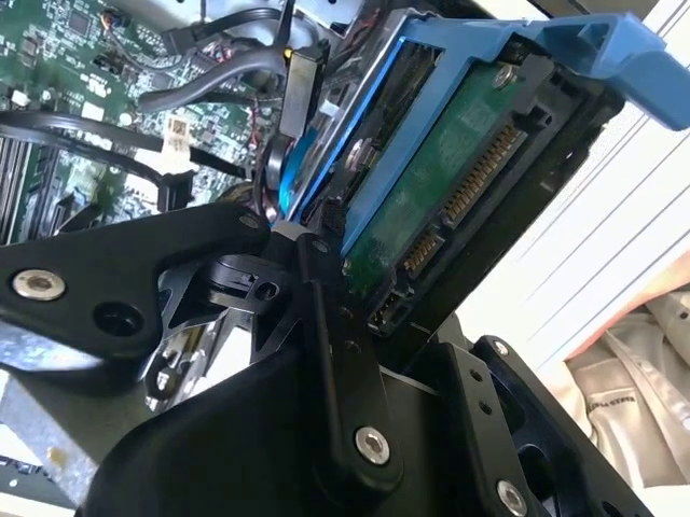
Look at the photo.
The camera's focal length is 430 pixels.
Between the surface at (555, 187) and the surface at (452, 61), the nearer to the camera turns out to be the surface at (555, 187).
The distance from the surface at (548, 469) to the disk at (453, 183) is 66 millimeters.
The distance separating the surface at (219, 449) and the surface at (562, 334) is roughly 473 millimeters.
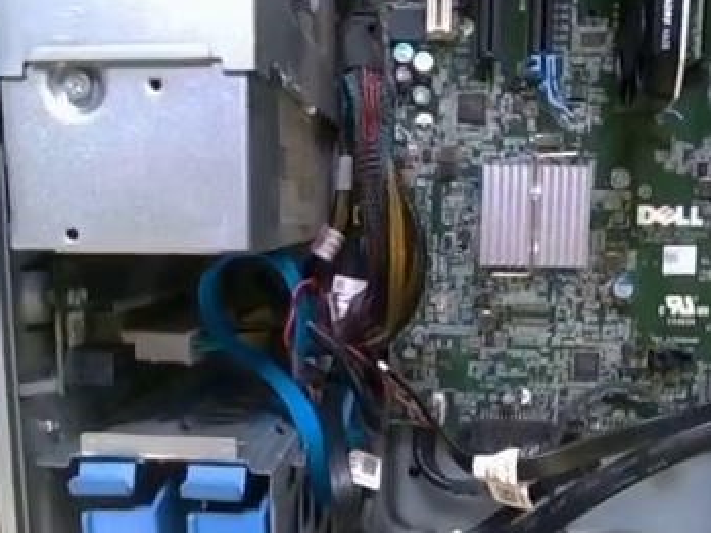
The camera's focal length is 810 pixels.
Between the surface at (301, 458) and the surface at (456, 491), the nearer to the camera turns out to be the surface at (301, 458).
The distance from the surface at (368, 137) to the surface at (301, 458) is 105 millimeters.
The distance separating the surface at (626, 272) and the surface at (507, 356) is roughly 60 millimeters.
